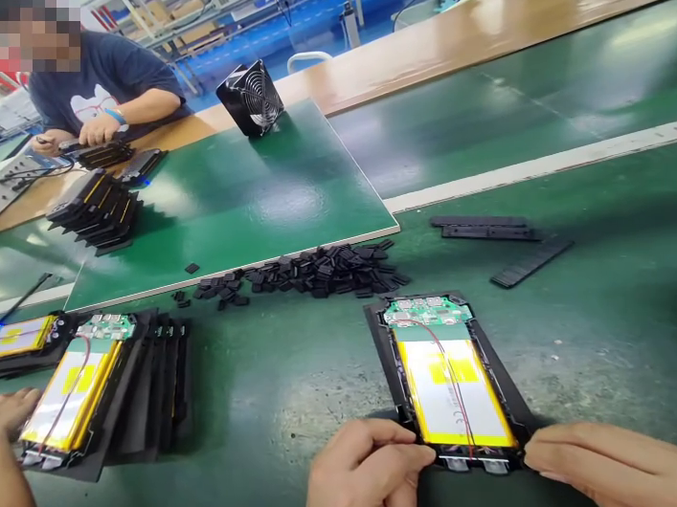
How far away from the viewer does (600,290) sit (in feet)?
1.180

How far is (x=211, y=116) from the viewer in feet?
3.622

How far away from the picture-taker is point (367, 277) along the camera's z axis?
0.400 metres

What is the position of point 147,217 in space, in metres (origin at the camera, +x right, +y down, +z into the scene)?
(-0.431, -0.108, 0.607)

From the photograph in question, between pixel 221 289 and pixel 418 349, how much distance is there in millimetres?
293

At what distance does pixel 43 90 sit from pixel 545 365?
1.567 meters

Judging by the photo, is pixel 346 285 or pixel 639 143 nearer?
pixel 346 285

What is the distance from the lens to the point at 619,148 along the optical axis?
0.454m

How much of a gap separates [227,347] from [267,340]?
59 mm

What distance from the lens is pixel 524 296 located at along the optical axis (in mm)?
367

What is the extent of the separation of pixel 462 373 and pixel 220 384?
275mm

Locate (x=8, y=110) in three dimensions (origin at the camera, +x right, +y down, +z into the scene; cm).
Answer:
(-320.3, -186.7, 228.2)

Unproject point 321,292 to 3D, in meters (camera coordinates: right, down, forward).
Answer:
(-0.025, 0.069, 0.410)

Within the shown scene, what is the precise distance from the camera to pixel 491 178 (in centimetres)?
47.3

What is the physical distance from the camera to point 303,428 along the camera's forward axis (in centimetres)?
32.4

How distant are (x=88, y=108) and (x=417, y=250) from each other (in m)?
1.255

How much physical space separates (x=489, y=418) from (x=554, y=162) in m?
0.424

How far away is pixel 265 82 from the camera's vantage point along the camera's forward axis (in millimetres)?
635

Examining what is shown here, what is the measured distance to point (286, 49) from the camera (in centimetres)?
434.0
